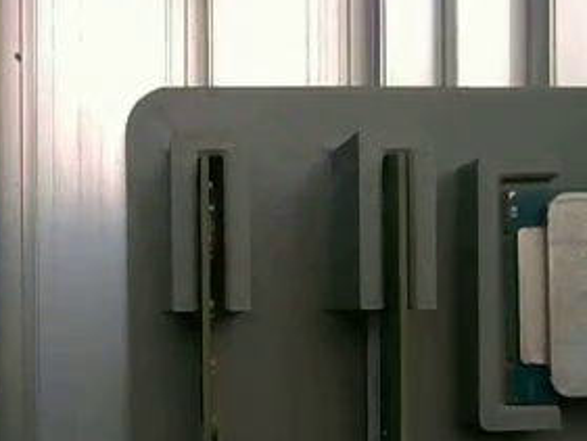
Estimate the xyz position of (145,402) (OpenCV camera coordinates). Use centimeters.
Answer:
(-3.3, 4.0, 17.7)

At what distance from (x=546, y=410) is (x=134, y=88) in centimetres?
11.4

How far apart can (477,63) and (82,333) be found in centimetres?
11.0

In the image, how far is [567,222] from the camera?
181 mm

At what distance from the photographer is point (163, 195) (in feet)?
0.60

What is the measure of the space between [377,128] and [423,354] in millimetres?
51

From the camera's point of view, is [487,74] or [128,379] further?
[487,74]

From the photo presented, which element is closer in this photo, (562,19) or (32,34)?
(32,34)

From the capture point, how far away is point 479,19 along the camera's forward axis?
0.20 m

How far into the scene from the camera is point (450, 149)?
193mm

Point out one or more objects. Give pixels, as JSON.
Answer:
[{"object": "ram", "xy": [212, 354]}]

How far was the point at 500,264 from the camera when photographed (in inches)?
7.11

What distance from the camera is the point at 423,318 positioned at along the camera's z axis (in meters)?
0.19

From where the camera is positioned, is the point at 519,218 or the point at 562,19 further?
the point at 562,19

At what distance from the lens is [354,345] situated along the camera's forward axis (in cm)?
18.4

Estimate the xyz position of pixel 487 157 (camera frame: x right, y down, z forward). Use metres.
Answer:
(0.042, -0.013, 0.193)

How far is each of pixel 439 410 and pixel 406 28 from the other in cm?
8.8

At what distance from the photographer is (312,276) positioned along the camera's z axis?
18.4cm
